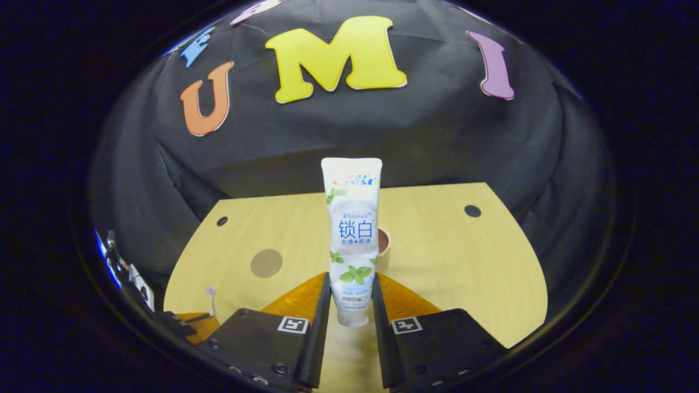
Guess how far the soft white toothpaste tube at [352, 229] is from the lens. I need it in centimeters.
Roughly 11.7 centimeters from the viewpoint.
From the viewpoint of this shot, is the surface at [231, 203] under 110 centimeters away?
yes
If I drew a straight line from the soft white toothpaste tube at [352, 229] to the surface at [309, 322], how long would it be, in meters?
Just about 0.071 meters.
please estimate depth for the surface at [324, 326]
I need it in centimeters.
Roughly 8.5 centimeters.
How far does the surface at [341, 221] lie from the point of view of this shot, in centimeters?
11.7 centimeters from the camera.
